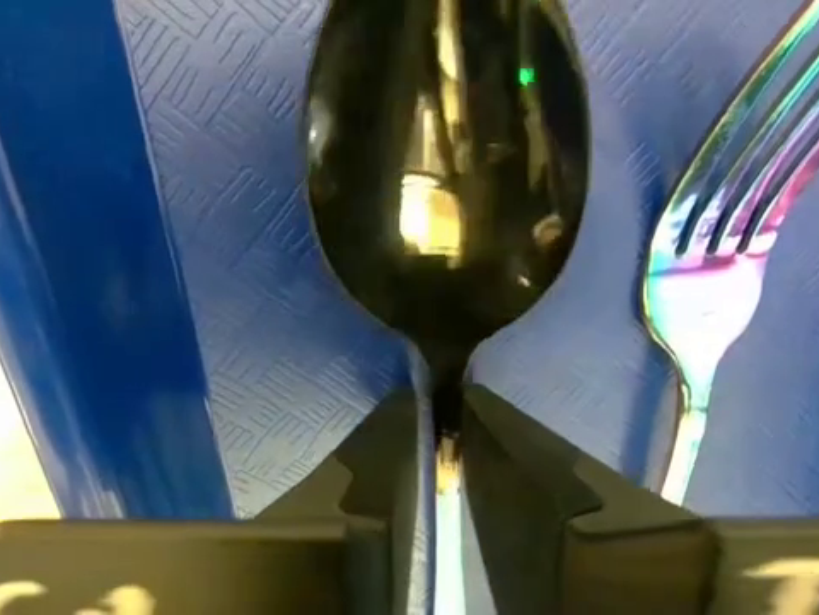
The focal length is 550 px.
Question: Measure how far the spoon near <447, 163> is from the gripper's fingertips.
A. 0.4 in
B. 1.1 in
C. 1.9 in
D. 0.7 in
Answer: C.

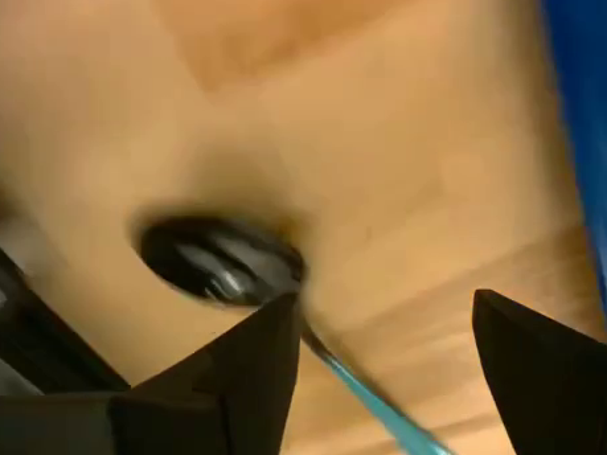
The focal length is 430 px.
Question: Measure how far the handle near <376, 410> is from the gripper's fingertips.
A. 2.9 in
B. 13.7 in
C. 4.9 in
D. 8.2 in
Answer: C.

